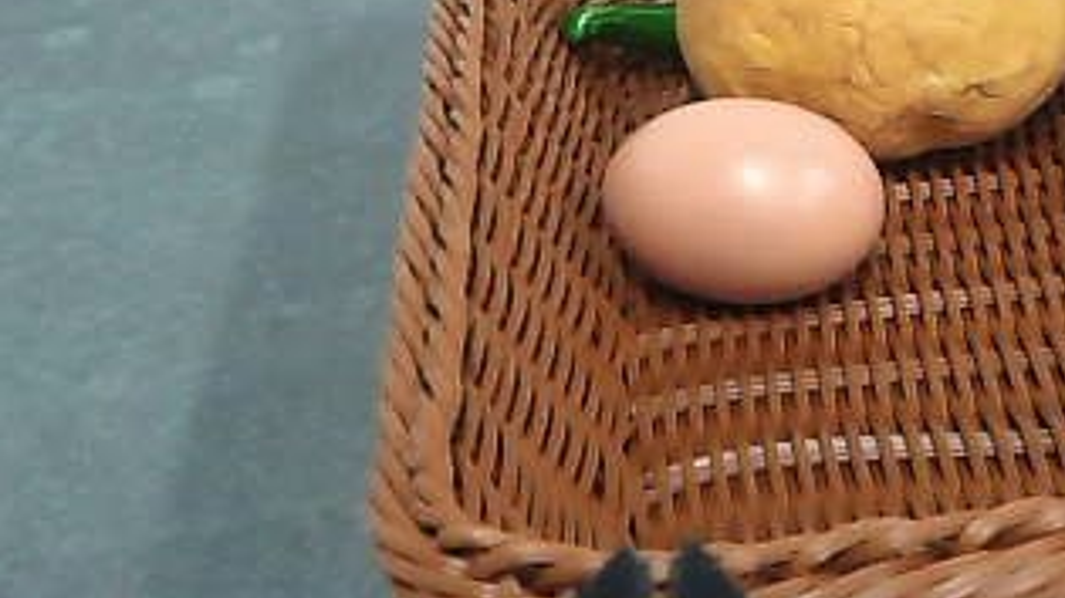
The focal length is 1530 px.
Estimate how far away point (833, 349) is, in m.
0.315
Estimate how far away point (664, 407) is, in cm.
30.6
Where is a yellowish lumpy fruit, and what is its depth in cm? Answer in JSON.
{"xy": [887, 11], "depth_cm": 33.4}
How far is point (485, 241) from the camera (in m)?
0.284
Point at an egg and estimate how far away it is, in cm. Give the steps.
Pixel: (745, 204)
Edges: (603, 201), (884, 201)
Size in pixels = 884 - 603 = 281 px
Physical size ~ 5.8 cm
Depth = focal length * physical size / size in pixels = 1530 * 5.8 / 281 = 31.6 cm
